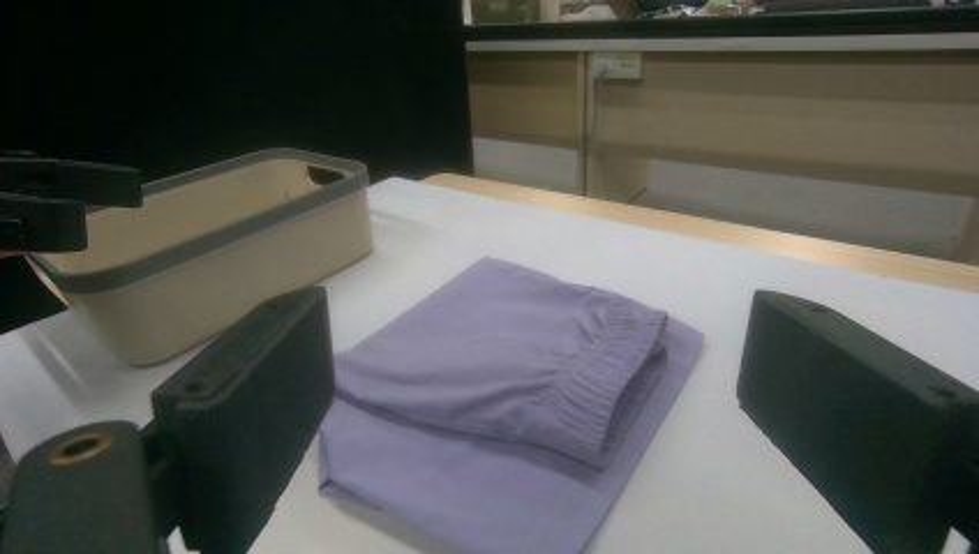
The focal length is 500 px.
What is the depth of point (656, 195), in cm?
233.7
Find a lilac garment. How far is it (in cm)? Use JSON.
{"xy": [509, 363], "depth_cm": 30.3}
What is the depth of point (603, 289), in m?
0.394
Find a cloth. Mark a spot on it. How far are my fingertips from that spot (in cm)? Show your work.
Where the fingertips would meet: pixel (528, 315), depth ≈ 11.2 cm
Cloth: pixel (504, 495), depth ≈ 26.4 cm
Ahead = object depth - fingertip depth = 26.4 - 11.2 = 15.2 cm
Right of the fingertips ≈ 0.0 cm
Down from the fingertips ≈ 10.6 cm
Total distance = √(ahead² + right² + down²) = √(15.2² + 0.0² + 10.6²) = 18.5 cm
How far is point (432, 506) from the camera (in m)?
0.262
